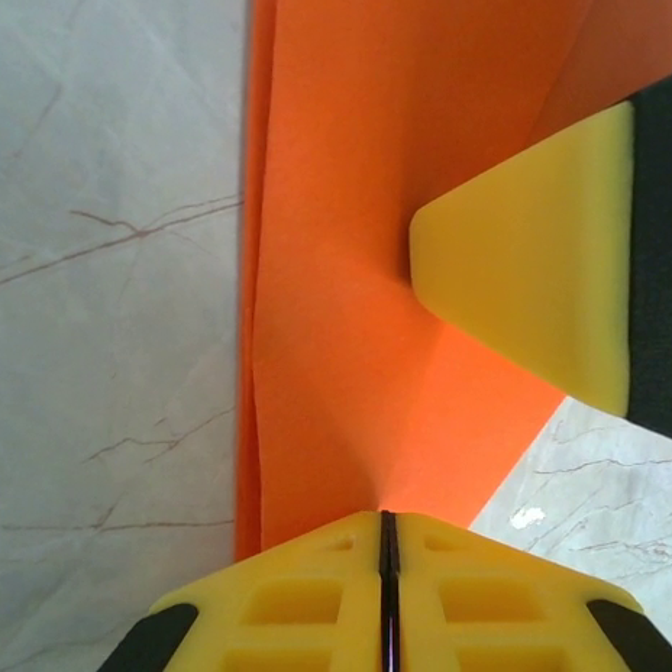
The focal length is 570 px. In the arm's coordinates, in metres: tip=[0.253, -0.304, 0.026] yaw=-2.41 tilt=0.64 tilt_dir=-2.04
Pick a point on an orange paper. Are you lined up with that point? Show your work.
Orange paper: at (407, 84)
Going straight down, the gripper lands at: (360, 517)
Gap right in the picture: about 0.008 m
Gap up in the picture: about 0.072 m
Picture right, in the arm's axes = (cos(yaw), sin(yaw)) = (cos(-2.41), sin(-2.41)) = (-0.744, -0.668)
Picture up, in the arm's axes = (-sin(yaw), cos(yaw)) = (0.668, -0.744)
Move = gap right * picture right + gap up * picture up = 0.008 * (-0.744, -0.668) + 0.072 * (0.668, -0.744) = (0.042, -0.059) m
Goal = tip + move = (0.253, -0.304) + (0.042, -0.059) = (0.295, -0.363) m
Distance to move = sqrt(0.042^2 + (-0.059)^2) = 0.072 m
Lined up (within 0.02 m)? 0.072 >= 0.02, so no
